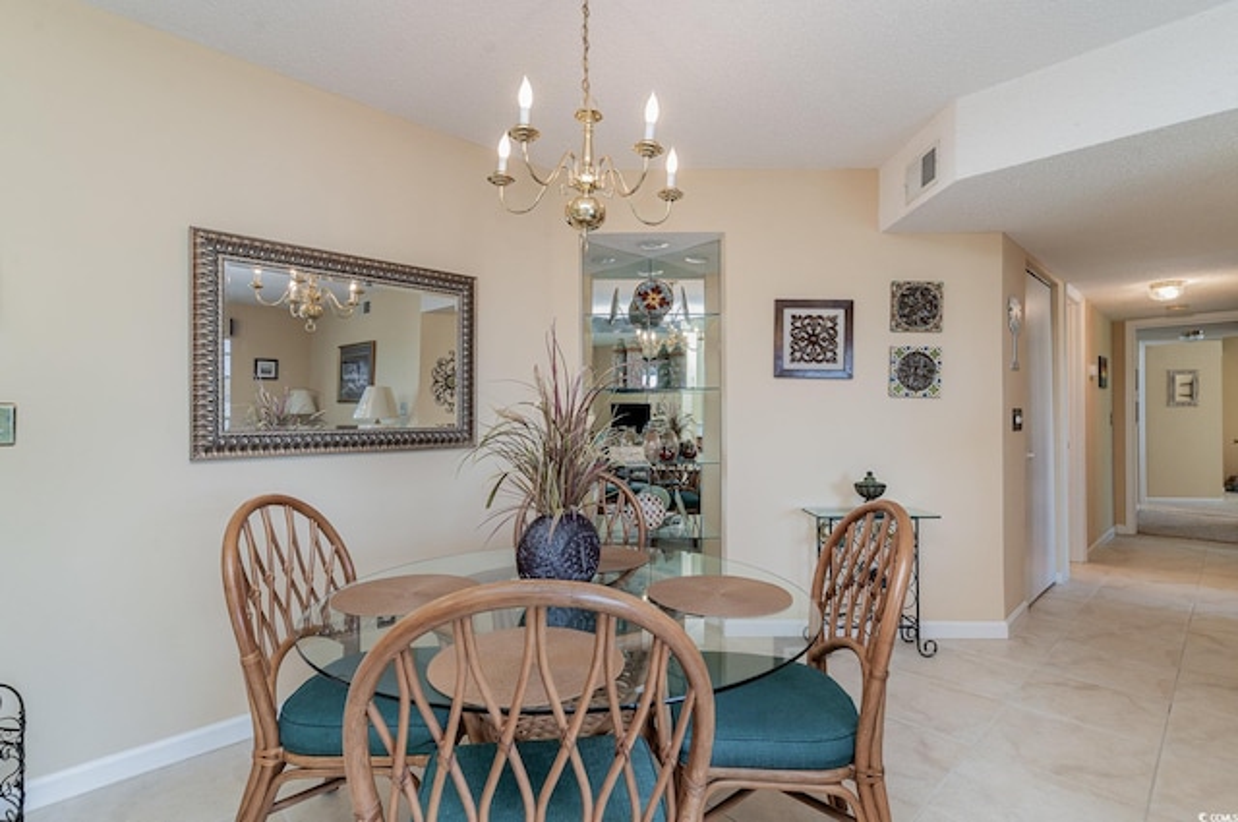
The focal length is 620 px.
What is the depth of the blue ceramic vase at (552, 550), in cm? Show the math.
Edges: (516, 546), (600, 546)
Actual span: about 22.6 cm
Span in the image = 600 - 516 = 84 px
Depth = focal length * actual span / span in the image = 620 * 22.6 / 84 = 166.8 cm
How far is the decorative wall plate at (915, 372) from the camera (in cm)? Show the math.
Edges: (888, 372), (941, 372)
Actual span: about 29.0 cm
Span in the image = 941 - 888 = 53 px
Depth = focal length * actual span / span in the image = 620 * 29.0 / 53 = 339.2 cm
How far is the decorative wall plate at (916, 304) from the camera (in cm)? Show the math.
Edges: (890, 306), (943, 306)
Actual span: about 29.0 cm
Span in the image = 943 - 890 = 53 px
Depth = focal length * actual span / span in the image = 620 * 29.0 / 53 = 339.2 cm
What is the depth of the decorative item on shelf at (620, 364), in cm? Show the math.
Edges: (621, 339), (620, 389)
Actual span: about 29.7 cm
Span in the image = sqrt((621 - 620)^2 + (389 - 339)^2) = 50 px
Depth = focal length * actual span / span in the image = 620 * 29.7 / 50 = 368.3 cm
